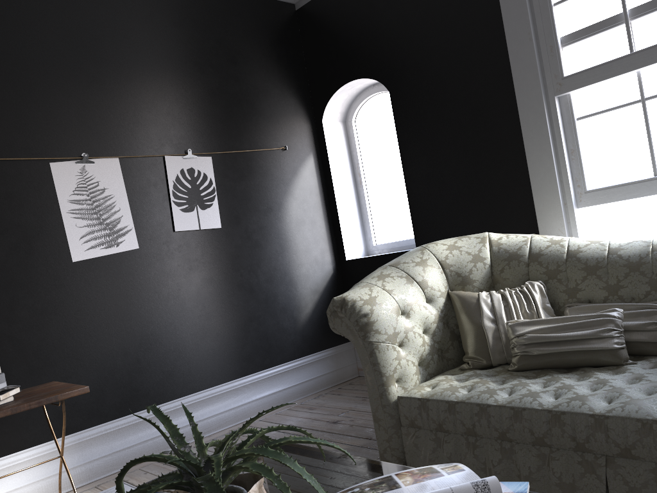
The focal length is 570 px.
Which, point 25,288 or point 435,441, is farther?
point 25,288

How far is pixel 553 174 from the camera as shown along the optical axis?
3623mm

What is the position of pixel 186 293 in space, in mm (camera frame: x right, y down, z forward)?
(-1058, 266, 4237)

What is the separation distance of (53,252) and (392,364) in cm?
229

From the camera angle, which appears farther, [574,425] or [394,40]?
[394,40]

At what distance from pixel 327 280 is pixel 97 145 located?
7.44 ft

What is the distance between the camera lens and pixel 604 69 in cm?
335

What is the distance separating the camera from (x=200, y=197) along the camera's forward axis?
4.39m

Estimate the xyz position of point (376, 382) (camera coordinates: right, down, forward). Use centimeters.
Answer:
(24, 63, 287)

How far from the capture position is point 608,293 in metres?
2.90

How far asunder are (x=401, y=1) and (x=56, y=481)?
164 inches

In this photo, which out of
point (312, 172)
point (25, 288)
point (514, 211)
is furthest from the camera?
point (312, 172)

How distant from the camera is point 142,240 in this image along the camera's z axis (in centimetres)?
405

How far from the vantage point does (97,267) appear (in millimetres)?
3817

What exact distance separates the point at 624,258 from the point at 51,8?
3862mm

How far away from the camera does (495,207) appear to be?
410 centimetres

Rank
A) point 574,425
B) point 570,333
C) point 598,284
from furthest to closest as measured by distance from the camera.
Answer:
point 598,284 > point 570,333 > point 574,425

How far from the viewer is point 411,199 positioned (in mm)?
4638

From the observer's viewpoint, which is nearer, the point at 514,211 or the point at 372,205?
the point at 514,211

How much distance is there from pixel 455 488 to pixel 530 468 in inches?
56.5

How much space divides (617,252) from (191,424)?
8.45 feet

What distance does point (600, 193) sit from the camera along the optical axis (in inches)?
138

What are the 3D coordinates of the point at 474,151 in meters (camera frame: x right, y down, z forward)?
(1.07, -0.78, 4.16)
